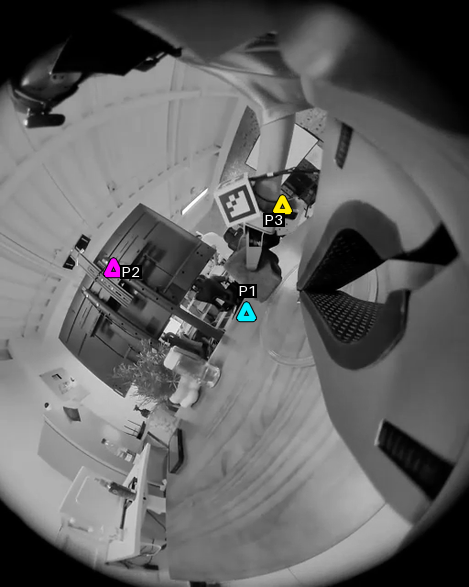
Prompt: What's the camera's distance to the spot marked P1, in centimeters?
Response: 49.9

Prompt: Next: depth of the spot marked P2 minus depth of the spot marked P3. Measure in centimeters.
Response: 36.6

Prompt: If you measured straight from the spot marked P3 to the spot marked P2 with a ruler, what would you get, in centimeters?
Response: 83.8

